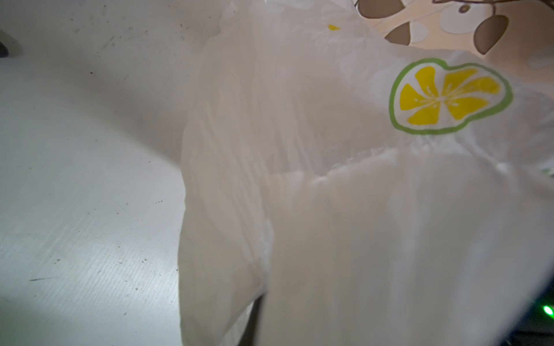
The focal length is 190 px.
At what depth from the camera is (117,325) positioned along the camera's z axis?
20.4cm

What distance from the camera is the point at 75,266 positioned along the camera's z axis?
18.3 cm

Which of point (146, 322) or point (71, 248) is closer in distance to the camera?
point (71, 248)

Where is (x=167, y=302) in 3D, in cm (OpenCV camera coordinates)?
(-13.2, 14.7, 23.4)

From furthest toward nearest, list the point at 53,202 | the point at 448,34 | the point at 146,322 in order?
the point at 448,34
the point at 146,322
the point at 53,202

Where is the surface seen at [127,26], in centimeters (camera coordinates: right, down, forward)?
(-15.3, -14.1, 19.9)

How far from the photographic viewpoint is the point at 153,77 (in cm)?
21.4

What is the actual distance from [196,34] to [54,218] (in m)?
0.23

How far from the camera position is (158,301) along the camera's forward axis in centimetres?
22.8

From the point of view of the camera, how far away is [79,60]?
17.8cm

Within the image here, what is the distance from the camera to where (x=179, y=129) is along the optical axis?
0.766 feet

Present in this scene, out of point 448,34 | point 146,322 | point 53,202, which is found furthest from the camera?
point 448,34

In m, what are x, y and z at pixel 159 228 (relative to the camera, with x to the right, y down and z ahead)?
(-0.136, 0.061, 0.225)

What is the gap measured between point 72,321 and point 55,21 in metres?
0.26

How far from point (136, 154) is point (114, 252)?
0.10 meters

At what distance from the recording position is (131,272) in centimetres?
21.0

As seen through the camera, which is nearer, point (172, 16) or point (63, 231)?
point (63, 231)

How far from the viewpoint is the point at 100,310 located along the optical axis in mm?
195

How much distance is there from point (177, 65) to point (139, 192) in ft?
0.47

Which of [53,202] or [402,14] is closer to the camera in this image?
[53,202]

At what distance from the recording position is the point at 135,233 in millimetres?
211

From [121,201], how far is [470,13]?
27.91 inches

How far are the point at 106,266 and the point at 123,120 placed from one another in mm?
141
